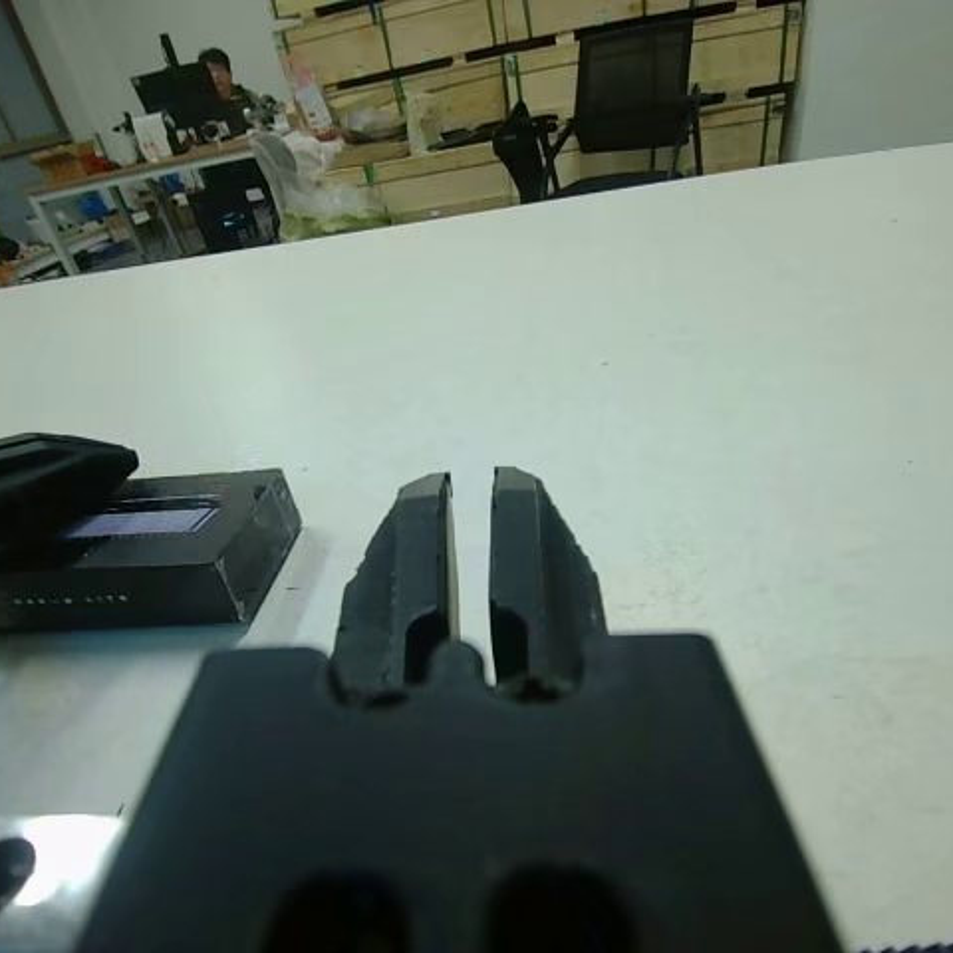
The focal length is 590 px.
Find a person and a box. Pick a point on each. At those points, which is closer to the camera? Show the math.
Person: pixel (217, 68), depth ≈ 306.5 cm
Box: pixel (118, 558), depth ≈ 18.4 cm
Compare the depths: 18.4 < 306.5
Answer: box
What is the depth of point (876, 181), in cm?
46.5
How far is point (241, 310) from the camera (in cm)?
49.0
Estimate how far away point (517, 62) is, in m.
2.25
